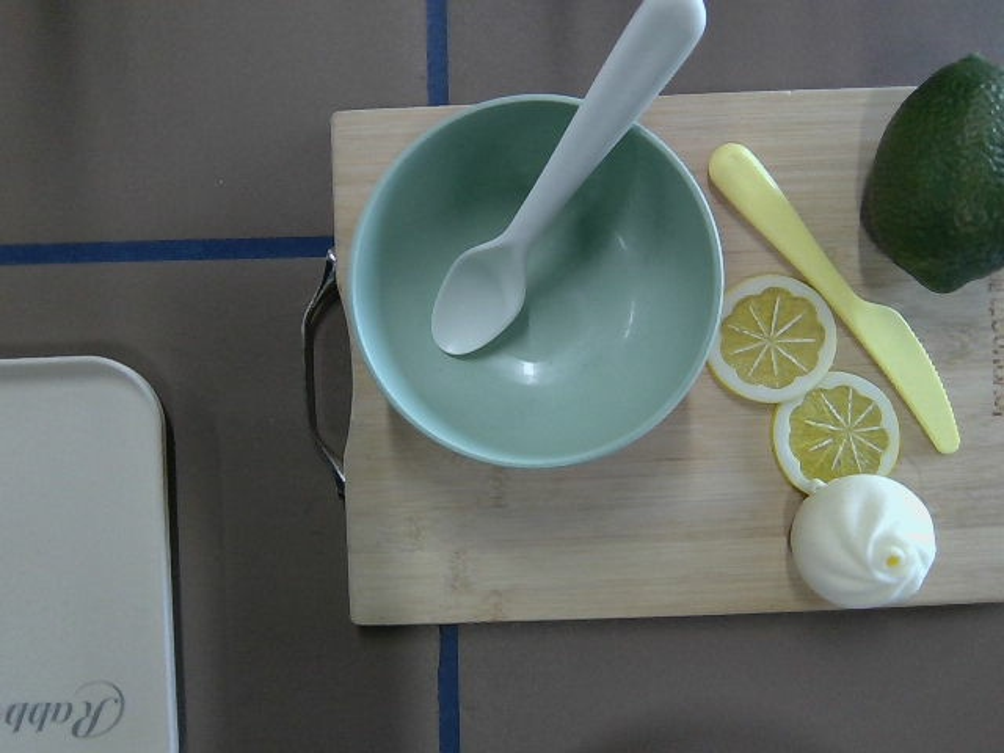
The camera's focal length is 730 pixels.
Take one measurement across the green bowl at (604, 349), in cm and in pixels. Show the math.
Real span ≈ 13.6 cm
Opposite edges: (535, 96), (535, 466)
Span in the image = 466 - 96 = 370 px
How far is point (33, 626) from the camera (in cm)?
35.3
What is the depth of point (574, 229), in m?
0.31
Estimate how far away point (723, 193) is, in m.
0.34
